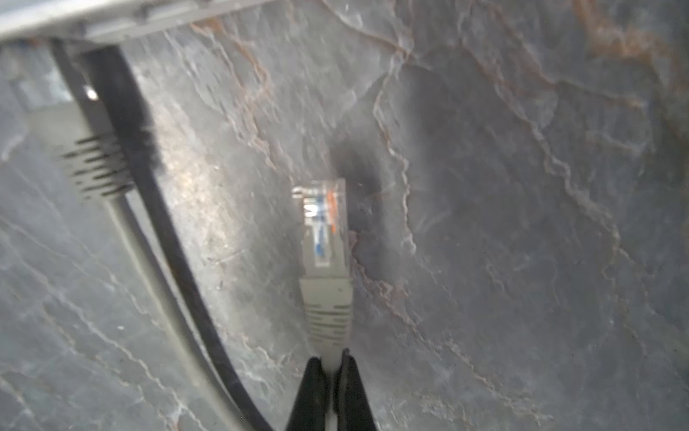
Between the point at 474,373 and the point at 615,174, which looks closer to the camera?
the point at 615,174

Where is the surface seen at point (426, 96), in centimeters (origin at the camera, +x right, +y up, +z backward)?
(2.3, 3.2, -8.4)

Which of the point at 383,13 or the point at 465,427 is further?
the point at 465,427

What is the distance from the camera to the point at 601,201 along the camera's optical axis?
0.104m

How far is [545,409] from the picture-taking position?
138 millimetres

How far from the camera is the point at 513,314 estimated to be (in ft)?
0.381

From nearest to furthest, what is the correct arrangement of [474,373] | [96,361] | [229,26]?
[229,26] < [96,361] < [474,373]

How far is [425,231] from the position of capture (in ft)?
0.325

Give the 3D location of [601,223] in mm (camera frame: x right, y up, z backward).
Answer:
(91, -3, -108)

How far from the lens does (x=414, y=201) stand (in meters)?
0.095

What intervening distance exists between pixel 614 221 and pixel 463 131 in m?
0.068

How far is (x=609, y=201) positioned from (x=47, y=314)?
193mm

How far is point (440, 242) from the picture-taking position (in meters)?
0.101

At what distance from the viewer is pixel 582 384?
13.5cm

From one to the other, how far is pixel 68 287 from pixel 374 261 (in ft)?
0.328

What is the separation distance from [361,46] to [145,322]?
10.7 cm

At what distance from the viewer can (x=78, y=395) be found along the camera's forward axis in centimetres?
10.2

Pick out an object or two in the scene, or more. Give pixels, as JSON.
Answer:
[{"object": "plug", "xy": [323, 225]}]
